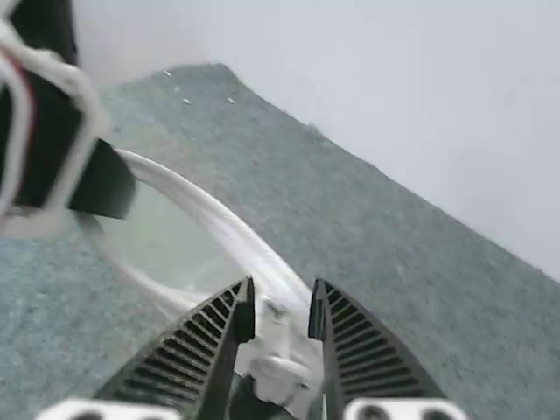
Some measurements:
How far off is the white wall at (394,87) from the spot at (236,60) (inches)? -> About 12in
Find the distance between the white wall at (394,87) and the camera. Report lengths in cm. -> About 47cm
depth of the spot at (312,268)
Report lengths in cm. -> About 39cm
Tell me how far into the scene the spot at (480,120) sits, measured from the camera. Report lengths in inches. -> About 16in
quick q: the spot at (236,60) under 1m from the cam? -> Yep
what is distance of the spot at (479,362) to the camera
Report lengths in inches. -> About 13in
